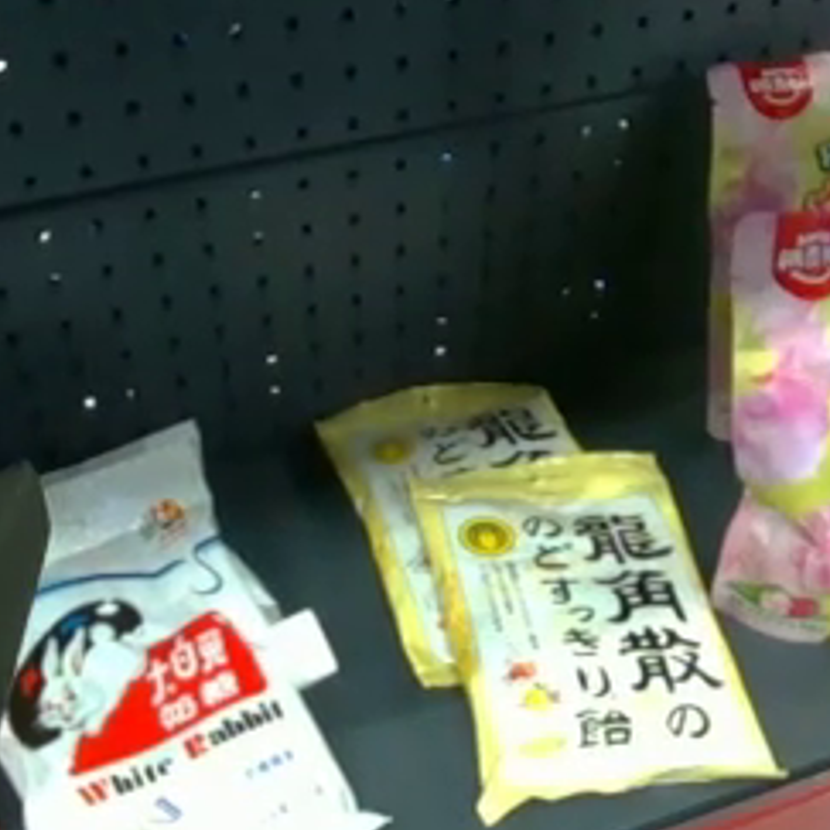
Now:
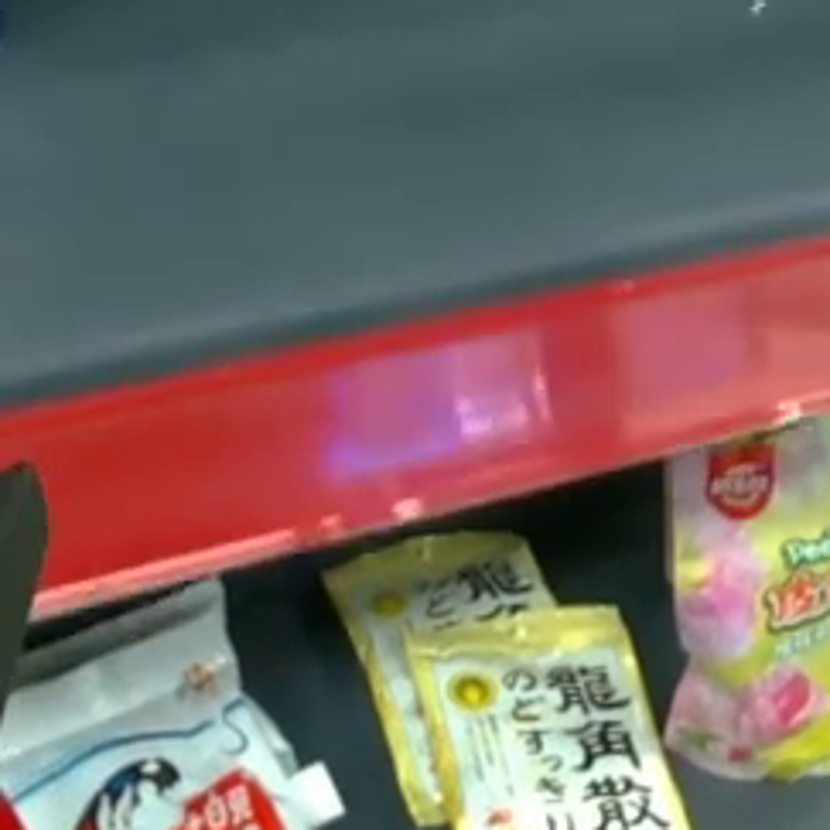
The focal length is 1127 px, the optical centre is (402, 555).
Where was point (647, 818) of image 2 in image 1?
[695, 675]
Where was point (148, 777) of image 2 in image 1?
[104, 619]
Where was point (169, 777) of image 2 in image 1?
[129, 620]
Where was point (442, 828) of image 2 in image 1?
[452, 689]
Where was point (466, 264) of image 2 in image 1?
out of view
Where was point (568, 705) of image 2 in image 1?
[600, 553]
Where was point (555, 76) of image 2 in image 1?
out of view
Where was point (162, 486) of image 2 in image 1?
out of view
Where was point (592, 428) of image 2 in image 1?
out of view
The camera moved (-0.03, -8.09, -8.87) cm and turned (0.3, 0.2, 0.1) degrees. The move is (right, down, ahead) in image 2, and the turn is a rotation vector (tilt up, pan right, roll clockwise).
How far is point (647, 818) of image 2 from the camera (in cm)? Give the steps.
Match in image 1: (695, 675)
Lens distortion: small
With the camera's turn undone = (695, 675) rotated by (-0.3, -0.2, -0.1) degrees = (691, 680)
Parallax in y = 680 - 818 = -138 px
Pixels from centre = 680 - 555 = 125 px
Depth = (focal length × move down - pixels from centre × move ahead) / parallax = (1127 × (-8.09) - 125 × (-8.87)) / (-138) = (-9117.43 - (-1108.75)) / (-138) = -8008.68 / (-138) = 58.0 cm
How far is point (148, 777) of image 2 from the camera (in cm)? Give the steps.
Match in image 1: (104, 619)
Lens distortion: small
With the camera's turn undone = (104, 619) rotated by (-0.3, -0.2, -0.1) degrees = (100, 626)
Parallax in y = 626 - 777 = -151 px
Pixels from centre = 626 - 555 = 71 px
Depth = (focal length × move down - pixels from centre × move ahead) / parallax = (1127 × (-8.09) - 71 × (-8.87)) / (-151) = (-9117.43 - (-629.77)) / (-151) = -8487.66 / (-151) = 56.2 cm
